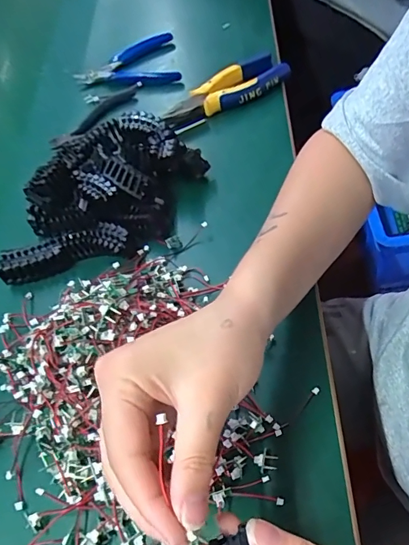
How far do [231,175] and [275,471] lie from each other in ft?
1.014

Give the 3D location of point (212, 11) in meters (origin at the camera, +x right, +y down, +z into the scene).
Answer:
(0.023, -0.353, 0.670)

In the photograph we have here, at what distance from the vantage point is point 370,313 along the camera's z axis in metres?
0.484

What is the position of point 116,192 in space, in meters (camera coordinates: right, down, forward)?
(-0.070, -0.063, 0.406)

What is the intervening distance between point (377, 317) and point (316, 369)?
0.203m

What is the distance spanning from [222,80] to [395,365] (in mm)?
377

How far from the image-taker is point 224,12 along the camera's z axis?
65.6cm

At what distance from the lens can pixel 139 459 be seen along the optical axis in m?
0.188

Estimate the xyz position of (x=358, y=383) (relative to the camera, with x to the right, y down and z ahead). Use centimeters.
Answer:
(17.5, 12.8, 44.5)

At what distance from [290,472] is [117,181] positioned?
0.939ft

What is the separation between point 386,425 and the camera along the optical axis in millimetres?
381

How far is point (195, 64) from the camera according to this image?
620 millimetres

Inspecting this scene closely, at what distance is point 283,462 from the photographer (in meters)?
0.269

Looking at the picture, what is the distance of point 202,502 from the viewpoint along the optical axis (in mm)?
179

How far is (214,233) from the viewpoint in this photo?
1.380 feet

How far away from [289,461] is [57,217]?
0.283 metres

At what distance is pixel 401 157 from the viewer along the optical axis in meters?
0.309
